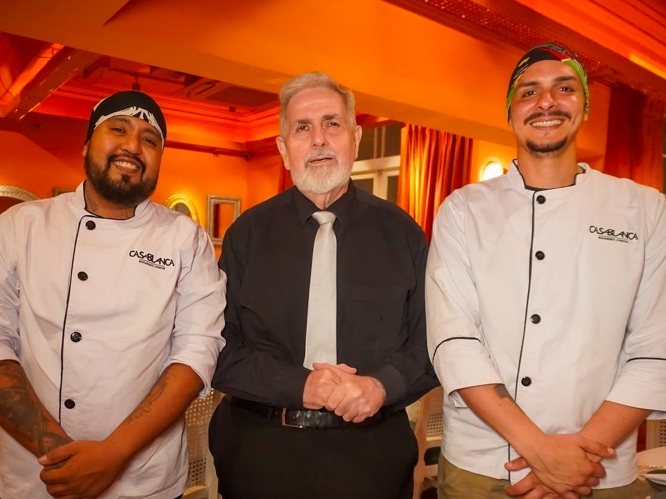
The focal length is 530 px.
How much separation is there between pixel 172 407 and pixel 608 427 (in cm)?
108

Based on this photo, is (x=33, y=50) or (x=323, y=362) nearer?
(x=323, y=362)

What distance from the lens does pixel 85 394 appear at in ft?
4.50

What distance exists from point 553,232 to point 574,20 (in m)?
3.04

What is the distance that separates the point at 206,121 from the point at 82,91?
1.92m

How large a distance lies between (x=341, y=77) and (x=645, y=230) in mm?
2792

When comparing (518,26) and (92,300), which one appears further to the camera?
(518,26)

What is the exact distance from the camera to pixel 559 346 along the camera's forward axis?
132 cm

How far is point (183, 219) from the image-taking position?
5.13 ft

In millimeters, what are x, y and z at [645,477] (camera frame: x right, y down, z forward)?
(914, 668, 1565)

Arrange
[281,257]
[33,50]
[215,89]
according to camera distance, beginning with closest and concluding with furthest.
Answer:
[281,257], [33,50], [215,89]

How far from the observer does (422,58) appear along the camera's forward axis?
4.37 m

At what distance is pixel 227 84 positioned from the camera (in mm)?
6537

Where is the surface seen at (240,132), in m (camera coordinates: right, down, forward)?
(-1.55, -1.97, 8.89)

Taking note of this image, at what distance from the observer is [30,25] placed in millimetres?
2982

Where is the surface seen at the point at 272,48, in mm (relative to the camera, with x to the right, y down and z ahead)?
(-399, -1319, 3466)

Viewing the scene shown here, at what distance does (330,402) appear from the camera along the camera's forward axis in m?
1.40

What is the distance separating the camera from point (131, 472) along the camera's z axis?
140 cm

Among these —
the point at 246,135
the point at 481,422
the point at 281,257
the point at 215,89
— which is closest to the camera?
the point at 481,422

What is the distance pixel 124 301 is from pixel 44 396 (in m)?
0.32

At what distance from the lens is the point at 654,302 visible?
132cm

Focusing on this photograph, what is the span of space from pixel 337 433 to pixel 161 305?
0.61 metres

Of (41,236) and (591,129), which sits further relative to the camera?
(591,129)
